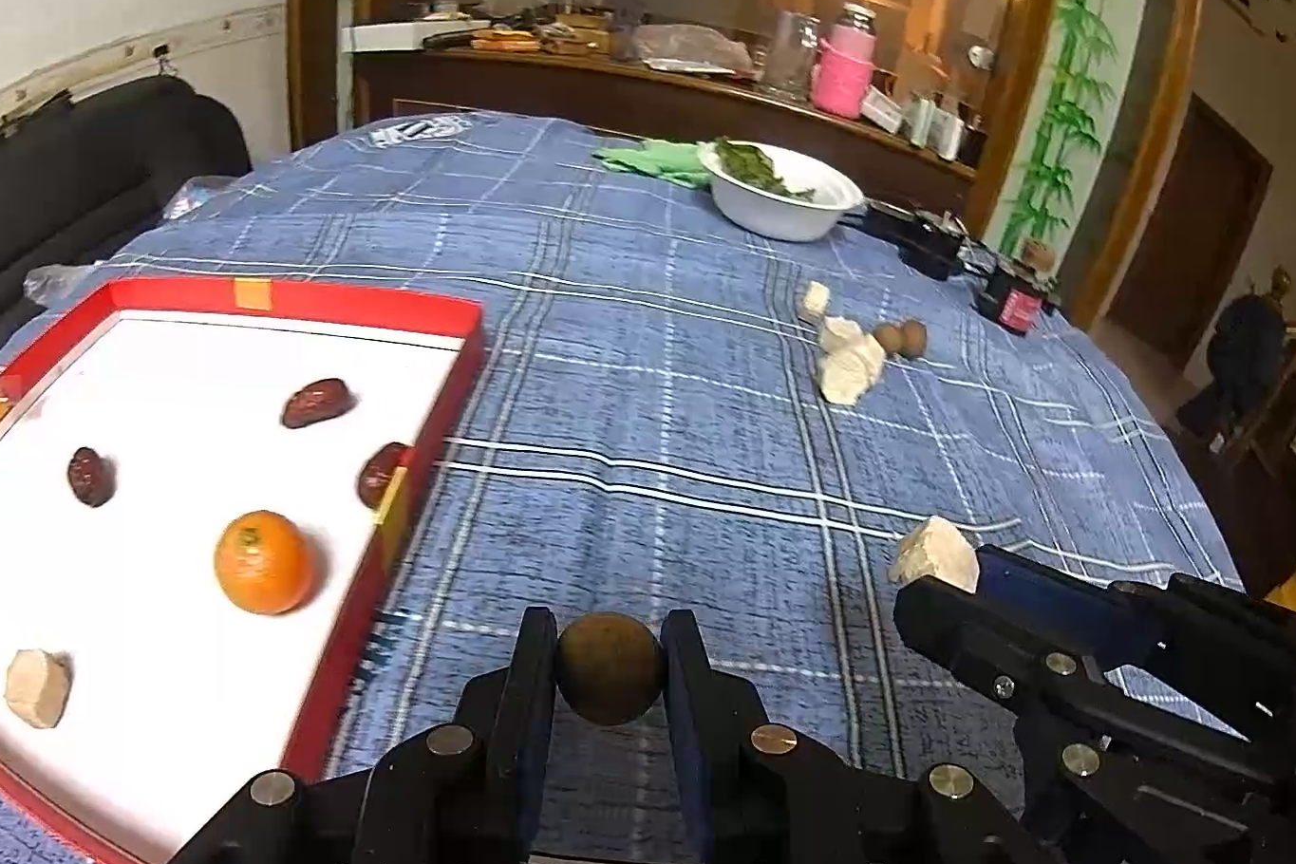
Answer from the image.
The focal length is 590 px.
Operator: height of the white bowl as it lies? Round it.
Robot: Roughly 6 cm
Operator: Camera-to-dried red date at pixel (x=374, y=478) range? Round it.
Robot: Roughly 19 cm
